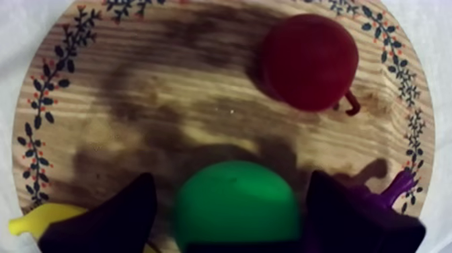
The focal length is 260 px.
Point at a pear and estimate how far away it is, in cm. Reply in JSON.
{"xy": [235, 208], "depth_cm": 10.8}
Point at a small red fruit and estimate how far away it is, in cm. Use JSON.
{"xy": [310, 60], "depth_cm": 10.8}
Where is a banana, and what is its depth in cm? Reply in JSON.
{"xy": [41, 218], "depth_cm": 12.7}
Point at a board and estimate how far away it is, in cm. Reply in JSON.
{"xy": [169, 87], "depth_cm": 14.6}
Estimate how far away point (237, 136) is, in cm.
15.6
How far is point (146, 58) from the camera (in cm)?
13.9
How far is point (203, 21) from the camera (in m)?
0.14
